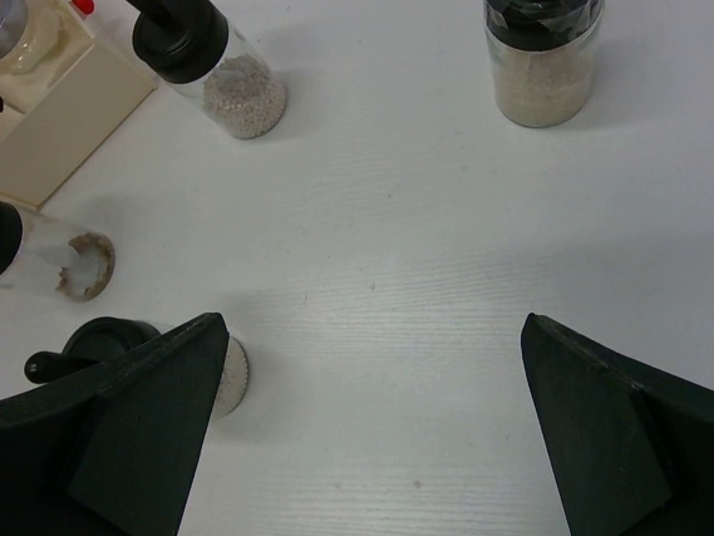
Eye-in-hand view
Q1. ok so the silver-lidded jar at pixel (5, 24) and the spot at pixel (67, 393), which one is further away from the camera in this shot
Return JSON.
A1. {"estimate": "silver-lidded jar at pixel (5, 24)"}

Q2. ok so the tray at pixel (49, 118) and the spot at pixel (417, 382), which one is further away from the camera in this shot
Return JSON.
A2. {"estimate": "tray at pixel (49, 118)"}

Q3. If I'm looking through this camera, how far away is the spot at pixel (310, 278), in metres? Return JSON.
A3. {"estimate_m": 0.367}

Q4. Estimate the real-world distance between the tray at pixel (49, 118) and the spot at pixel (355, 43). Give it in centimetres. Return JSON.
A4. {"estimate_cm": 26.9}

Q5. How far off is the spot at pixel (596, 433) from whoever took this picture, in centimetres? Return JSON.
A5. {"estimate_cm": 9.7}

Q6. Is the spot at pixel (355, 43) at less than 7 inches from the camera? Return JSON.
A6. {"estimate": false}

